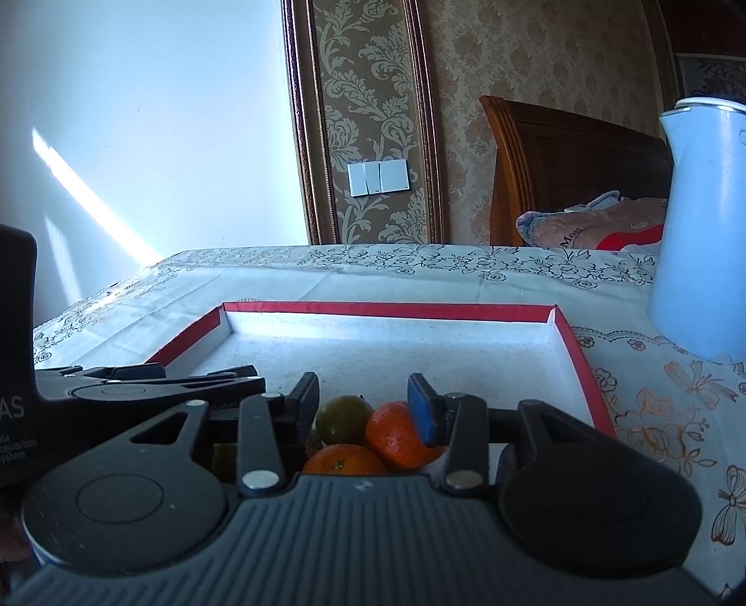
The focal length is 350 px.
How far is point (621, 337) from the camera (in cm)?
25.2
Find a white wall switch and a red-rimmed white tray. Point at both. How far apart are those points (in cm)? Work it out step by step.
White wall switch: pixel (395, 177), depth: about 93.2 cm
Red-rimmed white tray: pixel (503, 354), depth: about 25.8 cm
Gap in the image plane: about 37.7 cm
Depth gap = 93.2 - 25.8 = 67.4 cm
Straight-line distance = sqrt(gap in the image plane^2 + depth gap^2) = sqrt(37.7^2 + 67.4^2) = 77.2 cm
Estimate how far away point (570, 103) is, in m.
1.155
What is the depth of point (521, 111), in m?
1.009
